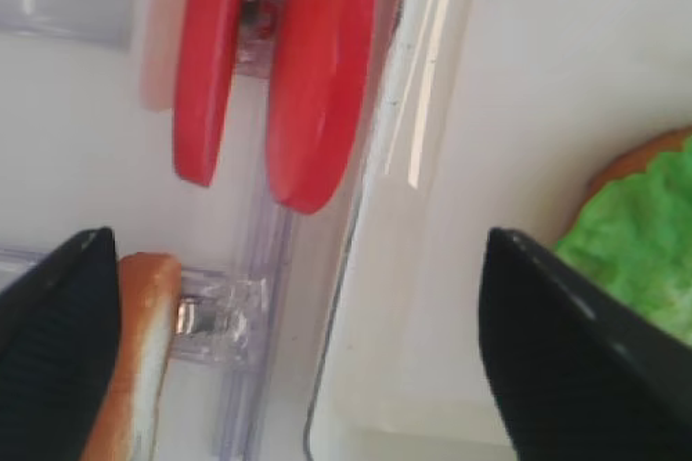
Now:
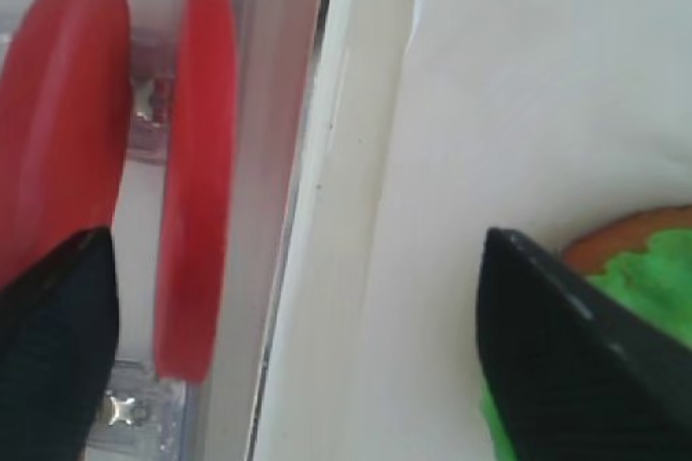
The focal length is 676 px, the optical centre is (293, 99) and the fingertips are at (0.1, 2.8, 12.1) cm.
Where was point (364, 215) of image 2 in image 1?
[433, 129]
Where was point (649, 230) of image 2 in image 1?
[684, 135]
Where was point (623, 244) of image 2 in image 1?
[662, 147]
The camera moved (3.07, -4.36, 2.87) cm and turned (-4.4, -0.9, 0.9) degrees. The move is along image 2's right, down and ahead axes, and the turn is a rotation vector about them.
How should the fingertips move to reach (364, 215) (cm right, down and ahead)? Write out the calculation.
Match in image 1: (433, 129)
Lens distortion: small
With the camera's turn undone = (433, 129) rotated by (4.4, 0.9, -0.9) degrees = (444, 75)
Parallax in y = 75 - 215 = -140 px
Pixels from centre = 75 - 99 = -24 px
Depth = (focal length * move down - pixels from centre * move ahead) / parallax = (676 * (-4.36) - (-24) * 2.87) / (-140) = (-2947.36 - (-68.88)) / (-140) = -2878.48 / (-140) = 20.6 cm
Right of the camera = (x - centre x) * depth / focal length = (364 - 293) * 20.6 / 676 = 2.2 cm
Down from the camera = (y - centre y) * depth / focal length = (215 - 99) * 20.6 / 676 = 3.5 cm
Offset = (right, down, depth) - fingertips = (2.2, 3.5, 20.6) - (0.1, 2.8, 12.1) = (2.1, 0.7, 8.5) cm
Is that point where the fingertips would close? no
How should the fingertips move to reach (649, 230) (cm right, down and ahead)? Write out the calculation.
Match in image 1: (684, 135)
Lens distortion: small
With the camera's turn undone = (684, 135) rotated by (4.4, 0.9, -0.9) degrees = (698, 77)
Parallax in y = 77 - 230 = -153 px
Pixels from centre = 77 - 99 = -22 px
Depth = (focal length * move down - pixels from centre * move ahead) / parallax = (676 * (-4.36) - (-22) * 2.87) / (-153) = (-2947.36 - (-63.14)) / (-153) = -2884.22 / (-153) = 18.9 cm
Right of the camera ≈ 9.8 cm
Down from the camera ≈ 3.6 cm
Offset = (right, down, depth) - fingertips = (9.8, 3.6, 18.9) - (0.1, 2.8, 12.1) = (9.7, 0.8, 6.8) cm
Is that point where the fingertips would close? no
